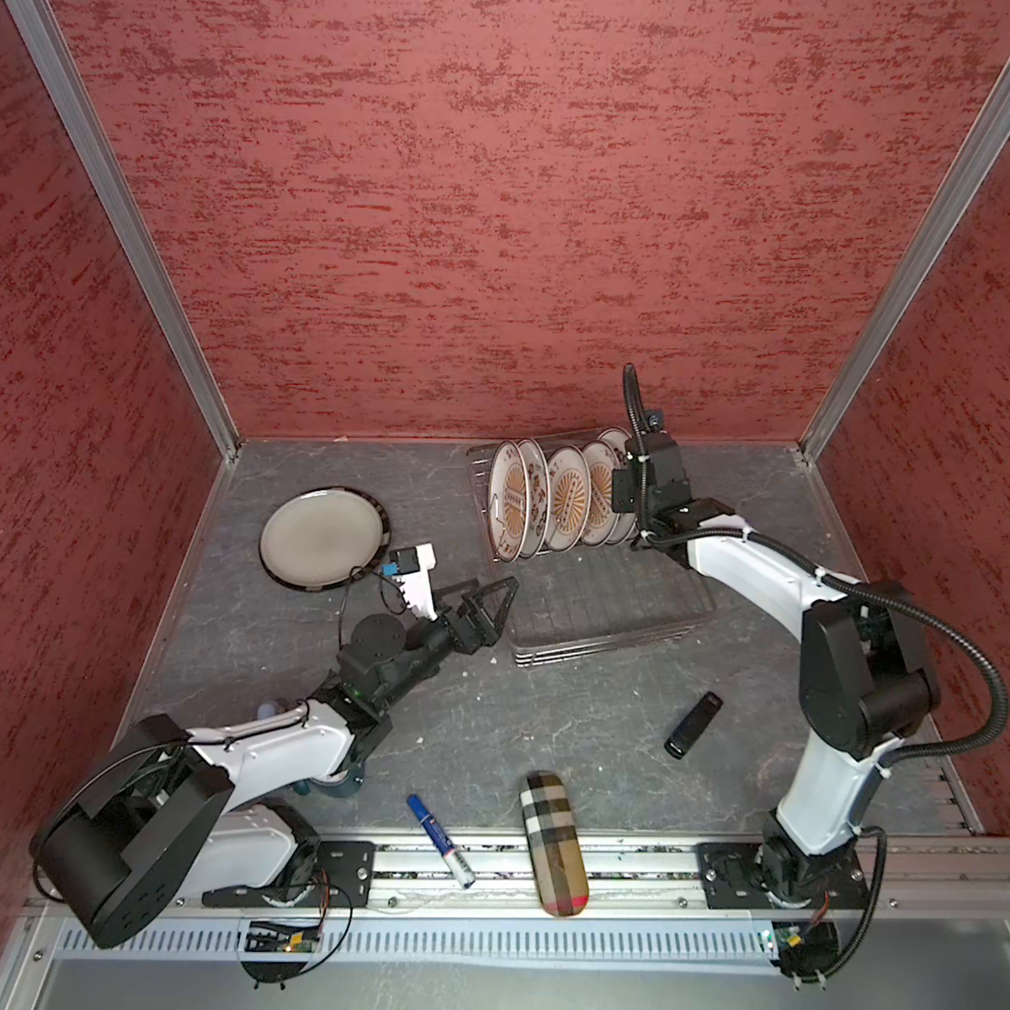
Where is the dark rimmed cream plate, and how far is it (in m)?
(319, 539), 1.062 m
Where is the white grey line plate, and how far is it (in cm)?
(319, 538), 106.3 cm
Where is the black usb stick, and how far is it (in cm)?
(678, 743), 83.7 cm
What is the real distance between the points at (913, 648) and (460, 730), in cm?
57.7
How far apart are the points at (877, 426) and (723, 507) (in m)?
0.595
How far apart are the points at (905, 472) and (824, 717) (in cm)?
66.3
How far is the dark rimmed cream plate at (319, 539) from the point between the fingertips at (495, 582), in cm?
40.7
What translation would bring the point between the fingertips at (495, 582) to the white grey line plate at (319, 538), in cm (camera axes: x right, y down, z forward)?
-30.7, -4.1, 26.6
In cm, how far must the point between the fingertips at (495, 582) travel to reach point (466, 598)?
10.3
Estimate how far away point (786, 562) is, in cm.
58.5
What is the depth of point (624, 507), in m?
0.881
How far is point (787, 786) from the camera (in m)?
0.826
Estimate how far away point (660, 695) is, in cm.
91.2
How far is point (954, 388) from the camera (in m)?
0.909
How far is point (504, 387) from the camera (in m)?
1.172
